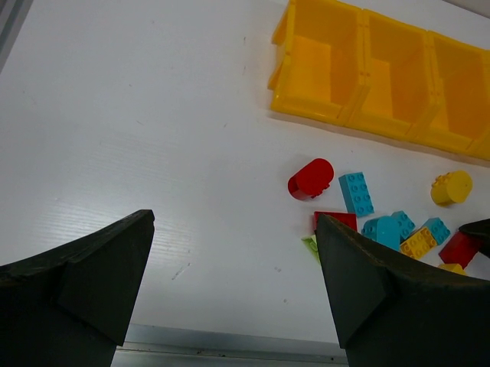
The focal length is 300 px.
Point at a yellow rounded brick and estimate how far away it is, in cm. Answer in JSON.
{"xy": [452, 187], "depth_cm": 46.8}
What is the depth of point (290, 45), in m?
0.401
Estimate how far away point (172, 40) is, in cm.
44.4
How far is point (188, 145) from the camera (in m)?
0.408
